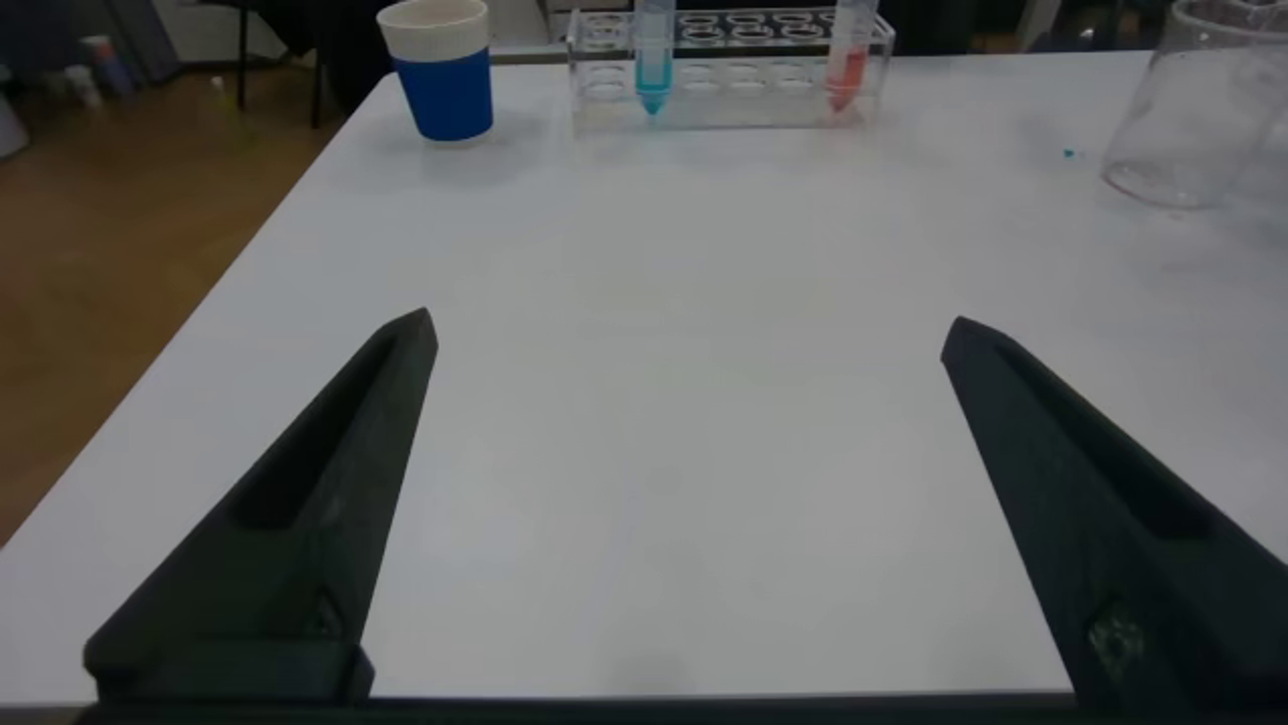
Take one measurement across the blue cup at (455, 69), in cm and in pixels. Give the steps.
Physical size ≈ 6.1 cm
Endpoints: (399, 73), (488, 68)
Size in pixels = √((488 − 399)² + (73 − 68)²) = 89 px
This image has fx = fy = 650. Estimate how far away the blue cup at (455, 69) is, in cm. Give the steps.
Depth = focal length × physical size / size in pixels = 650 × 6.1 / 89 = 44.6 cm
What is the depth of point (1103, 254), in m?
0.379
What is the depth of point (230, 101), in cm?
229.0
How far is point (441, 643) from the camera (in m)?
0.223
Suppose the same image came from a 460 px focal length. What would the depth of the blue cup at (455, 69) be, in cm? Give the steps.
Depth = focal length × physical size / size in pixels = 460 × 6.1 / 89 = 31.5 cm
